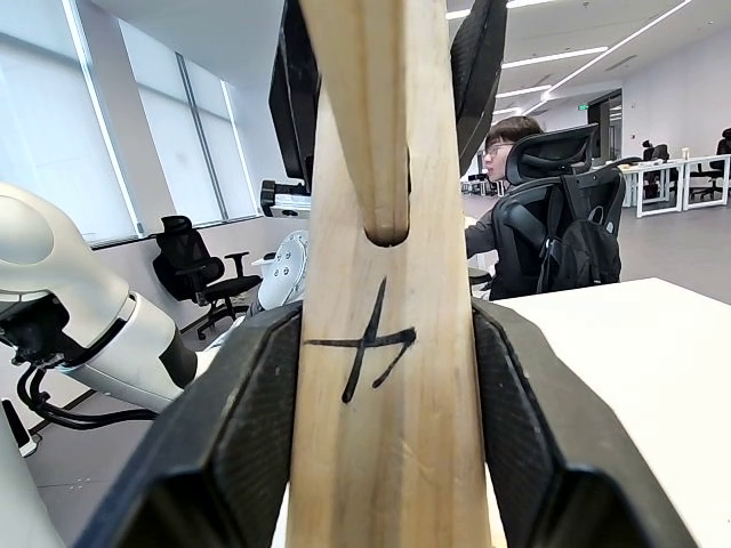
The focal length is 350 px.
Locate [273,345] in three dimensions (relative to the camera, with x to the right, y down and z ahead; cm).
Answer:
(-2.3, 1.2, 7.5)

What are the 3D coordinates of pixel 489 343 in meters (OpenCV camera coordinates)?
(0.024, 0.012, 0.077)

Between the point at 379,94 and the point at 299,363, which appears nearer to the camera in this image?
the point at 379,94

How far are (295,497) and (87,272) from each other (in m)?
0.262

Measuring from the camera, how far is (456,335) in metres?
0.081

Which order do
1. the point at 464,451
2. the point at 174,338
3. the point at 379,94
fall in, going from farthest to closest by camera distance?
the point at 174,338 → the point at 464,451 → the point at 379,94

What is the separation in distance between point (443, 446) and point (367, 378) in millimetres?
22

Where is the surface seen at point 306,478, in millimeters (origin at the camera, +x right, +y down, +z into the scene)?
(-17, 42, 77)

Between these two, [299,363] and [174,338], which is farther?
[174,338]

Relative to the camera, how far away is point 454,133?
9.4cm

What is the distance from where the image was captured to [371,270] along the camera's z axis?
85 millimetres

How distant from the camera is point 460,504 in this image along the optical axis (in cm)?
7.4

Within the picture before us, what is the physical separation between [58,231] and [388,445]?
275 millimetres

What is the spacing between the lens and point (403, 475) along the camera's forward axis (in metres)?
0.076

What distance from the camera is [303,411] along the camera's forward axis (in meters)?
0.080

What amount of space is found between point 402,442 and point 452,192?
0.203 feet

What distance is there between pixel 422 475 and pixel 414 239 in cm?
5.4

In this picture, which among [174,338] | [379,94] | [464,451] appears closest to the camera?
[379,94]

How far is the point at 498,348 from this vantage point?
0.072 meters

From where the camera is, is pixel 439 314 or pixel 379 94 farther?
pixel 439 314

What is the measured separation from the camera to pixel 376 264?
85 millimetres

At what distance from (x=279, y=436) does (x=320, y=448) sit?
0.010 m

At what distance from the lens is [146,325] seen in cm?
27.8
